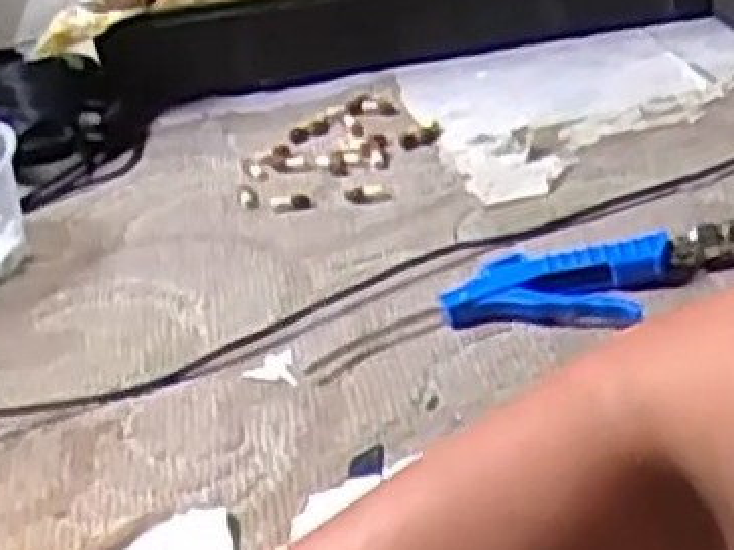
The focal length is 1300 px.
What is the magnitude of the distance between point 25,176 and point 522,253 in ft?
1.610

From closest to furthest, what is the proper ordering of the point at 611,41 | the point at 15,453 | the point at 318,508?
the point at 318,508
the point at 15,453
the point at 611,41

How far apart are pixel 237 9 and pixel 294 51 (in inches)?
2.60

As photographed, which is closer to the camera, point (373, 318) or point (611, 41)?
point (373, 318)

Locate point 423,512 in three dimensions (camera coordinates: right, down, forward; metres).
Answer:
(0.014, 0.058, 0.325)

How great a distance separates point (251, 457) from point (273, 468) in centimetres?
1.6

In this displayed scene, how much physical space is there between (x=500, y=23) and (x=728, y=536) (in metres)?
0.891

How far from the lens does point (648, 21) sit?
1155mm

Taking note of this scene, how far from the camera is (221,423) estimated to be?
754 mm

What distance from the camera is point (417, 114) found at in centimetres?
108.4

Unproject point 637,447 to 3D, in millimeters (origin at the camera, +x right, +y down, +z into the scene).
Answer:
(62, 40, 302)

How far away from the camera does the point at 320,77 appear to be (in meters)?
1.219

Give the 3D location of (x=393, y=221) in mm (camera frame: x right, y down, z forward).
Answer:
(19, -39, 932)

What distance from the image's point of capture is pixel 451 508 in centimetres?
32.1

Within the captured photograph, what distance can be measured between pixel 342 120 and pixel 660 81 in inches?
10.63

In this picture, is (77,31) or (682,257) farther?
(77,31)

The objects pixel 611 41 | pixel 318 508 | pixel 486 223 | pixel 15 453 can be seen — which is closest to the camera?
pixel 318 508

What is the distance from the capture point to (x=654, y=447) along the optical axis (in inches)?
11.79

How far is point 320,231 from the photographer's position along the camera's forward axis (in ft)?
3.081

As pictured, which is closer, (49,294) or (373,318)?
(373,318)

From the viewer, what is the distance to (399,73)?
1.179 metres

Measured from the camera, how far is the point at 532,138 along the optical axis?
3.204ft

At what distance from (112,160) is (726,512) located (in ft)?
2.989
